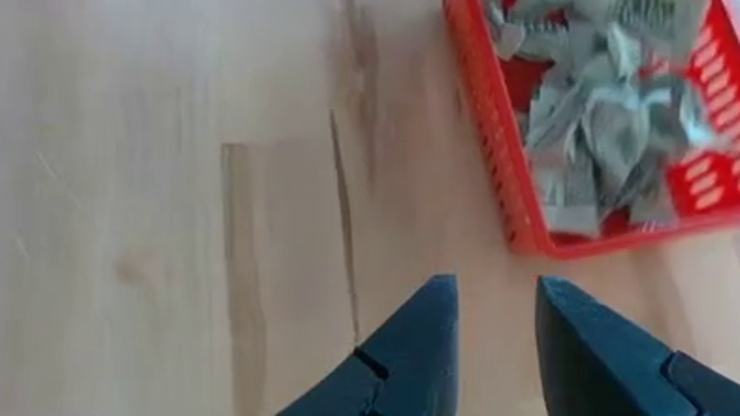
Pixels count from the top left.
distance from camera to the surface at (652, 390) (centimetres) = 6
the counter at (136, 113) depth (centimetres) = 25
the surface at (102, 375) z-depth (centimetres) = 22
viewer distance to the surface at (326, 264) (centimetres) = 24
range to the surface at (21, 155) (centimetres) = 24
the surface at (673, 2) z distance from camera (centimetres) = 25
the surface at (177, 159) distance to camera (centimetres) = 25
